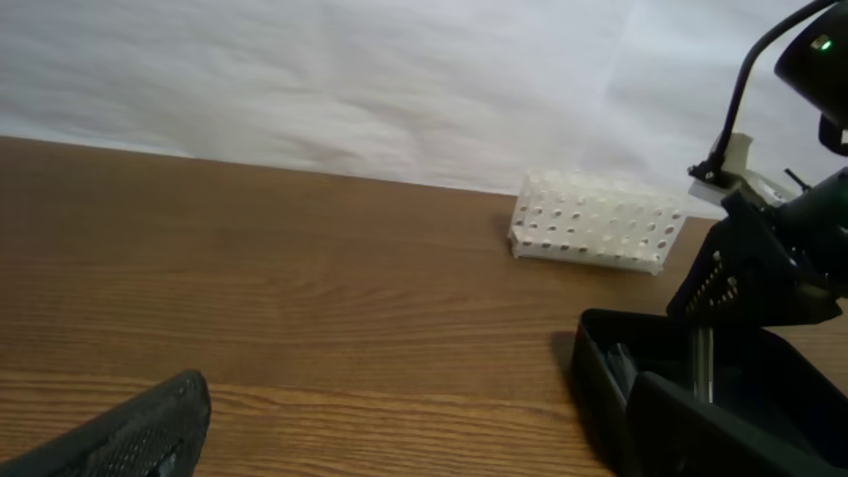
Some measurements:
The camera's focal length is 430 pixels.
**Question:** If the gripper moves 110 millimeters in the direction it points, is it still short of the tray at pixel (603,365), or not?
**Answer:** Yep.

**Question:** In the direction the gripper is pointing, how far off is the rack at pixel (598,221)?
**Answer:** About 376 millimeters.

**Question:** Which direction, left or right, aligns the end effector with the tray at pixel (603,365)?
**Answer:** Right.

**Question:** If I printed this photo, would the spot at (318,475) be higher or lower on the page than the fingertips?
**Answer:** Lower.

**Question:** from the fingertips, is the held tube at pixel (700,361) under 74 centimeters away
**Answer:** Yep.

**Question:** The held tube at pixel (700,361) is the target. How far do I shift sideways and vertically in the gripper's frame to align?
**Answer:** Right by 199 millimeters / down by 146 millimeters.

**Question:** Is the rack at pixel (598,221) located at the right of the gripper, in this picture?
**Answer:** Yep.

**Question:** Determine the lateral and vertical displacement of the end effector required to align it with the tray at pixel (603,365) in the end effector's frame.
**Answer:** Right by 124 millimeters / down by 143 millimeters.

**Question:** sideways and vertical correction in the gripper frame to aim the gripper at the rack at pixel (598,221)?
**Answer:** Right by 180 millimeters / down by 121 millimeters.

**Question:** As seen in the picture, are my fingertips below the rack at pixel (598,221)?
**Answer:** Yep.

